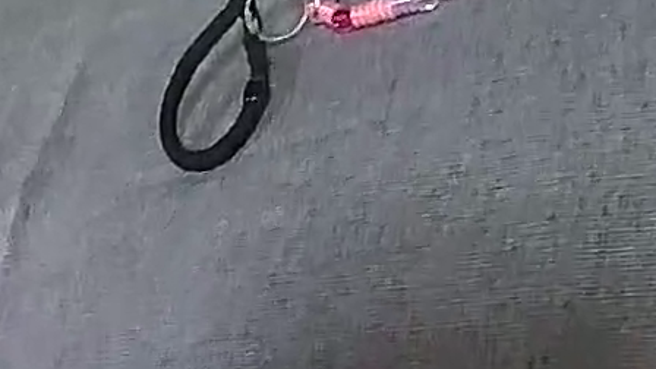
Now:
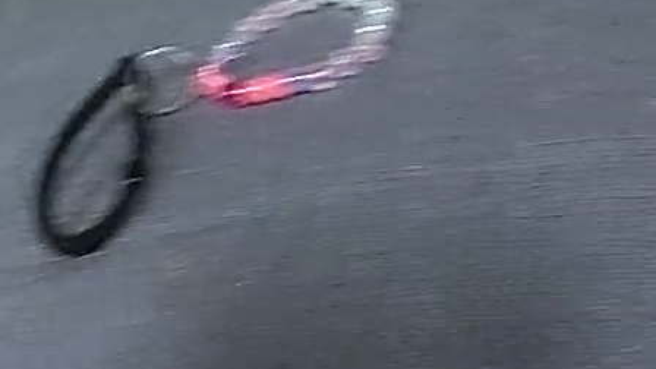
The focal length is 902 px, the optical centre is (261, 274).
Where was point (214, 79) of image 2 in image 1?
[325, 8]
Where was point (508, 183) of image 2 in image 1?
[603, 80]
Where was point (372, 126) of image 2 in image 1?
[473, 40]
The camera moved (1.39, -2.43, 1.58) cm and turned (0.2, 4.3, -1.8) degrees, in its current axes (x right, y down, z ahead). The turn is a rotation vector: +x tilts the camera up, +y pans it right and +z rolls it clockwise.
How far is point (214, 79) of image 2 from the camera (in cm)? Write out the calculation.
In image 1: (325, 8)
Lens distortion: too large to triangulate
Depth by eye ~ 25.5 cm
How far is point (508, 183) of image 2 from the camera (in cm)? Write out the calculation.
In image 1: (603, 80)
Lens distortion: too large to triangulate
Depth by eye ~ 19.6 cm
